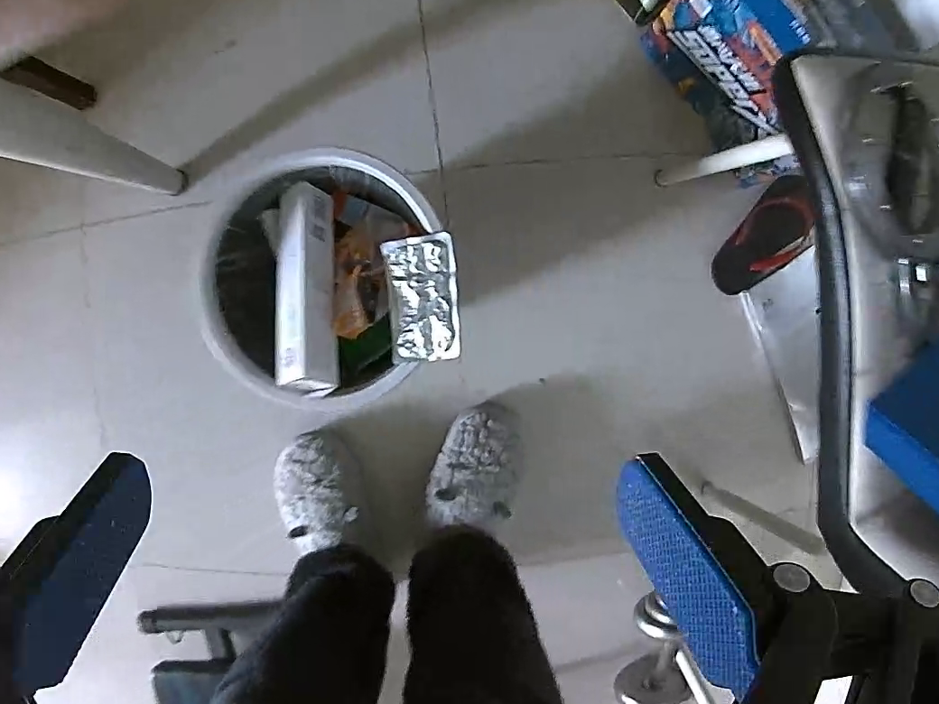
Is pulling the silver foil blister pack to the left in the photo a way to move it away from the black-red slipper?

yes

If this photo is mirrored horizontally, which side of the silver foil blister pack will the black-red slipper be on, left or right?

left

